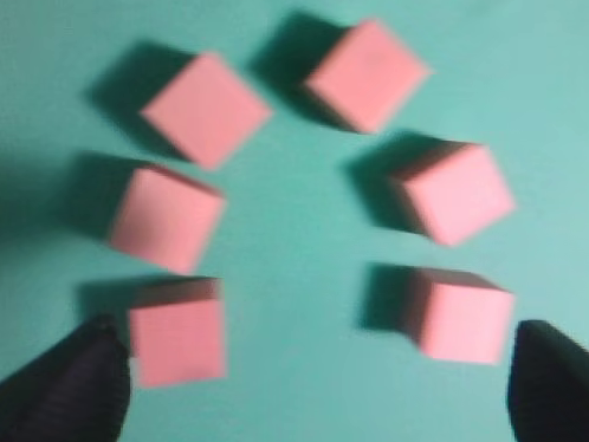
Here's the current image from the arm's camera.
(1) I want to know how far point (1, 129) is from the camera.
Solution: Roughly 22.4 centimetres.
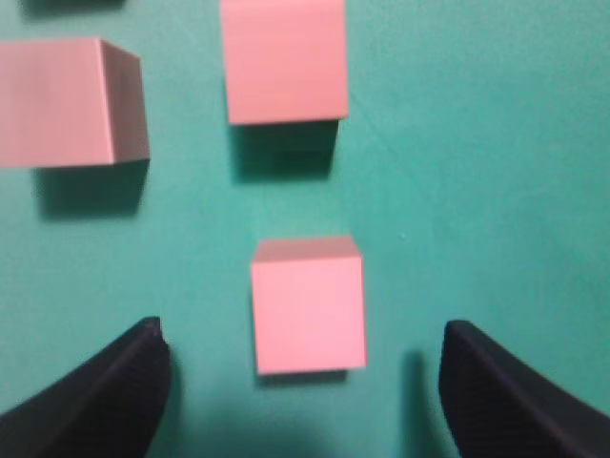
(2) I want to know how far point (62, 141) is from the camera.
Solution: Roughly 11.7 centimetres.
